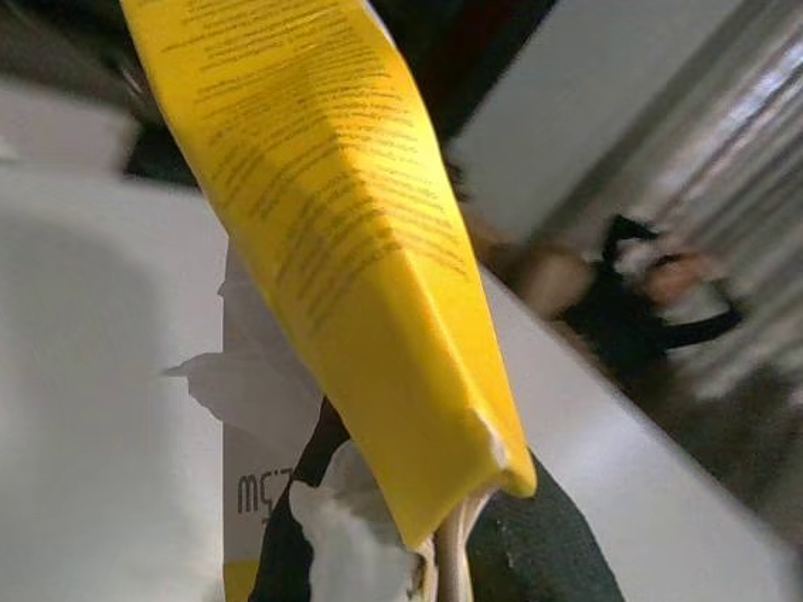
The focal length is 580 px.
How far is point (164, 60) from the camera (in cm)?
9.3
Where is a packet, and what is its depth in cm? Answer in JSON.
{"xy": [323, 241], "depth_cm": 6.7}
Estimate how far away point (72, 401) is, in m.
0.291
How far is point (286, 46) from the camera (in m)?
0.093
